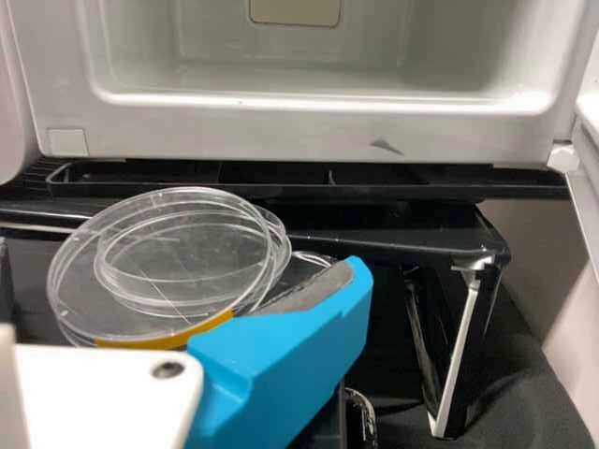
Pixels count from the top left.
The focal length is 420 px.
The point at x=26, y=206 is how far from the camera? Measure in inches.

About 11.3 inches

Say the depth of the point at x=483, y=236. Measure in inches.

About 10.5 inches

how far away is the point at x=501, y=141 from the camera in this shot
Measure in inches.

About 10.6 inches

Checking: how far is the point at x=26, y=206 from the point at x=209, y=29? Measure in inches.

About 11.2 inches

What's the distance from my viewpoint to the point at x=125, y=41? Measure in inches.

About 11.0 inches

